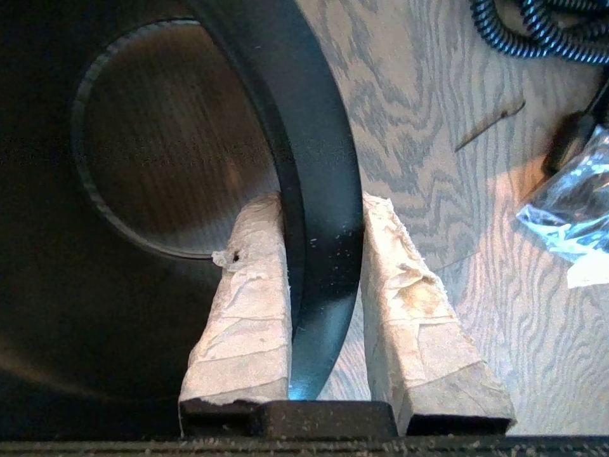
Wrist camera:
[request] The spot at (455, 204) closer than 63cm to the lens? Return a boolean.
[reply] True
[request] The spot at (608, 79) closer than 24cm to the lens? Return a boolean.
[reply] False
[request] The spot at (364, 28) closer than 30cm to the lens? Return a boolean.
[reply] False
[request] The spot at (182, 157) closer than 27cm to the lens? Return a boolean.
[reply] False
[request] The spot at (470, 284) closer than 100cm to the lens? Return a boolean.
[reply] True
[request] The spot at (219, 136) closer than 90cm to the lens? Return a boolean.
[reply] True
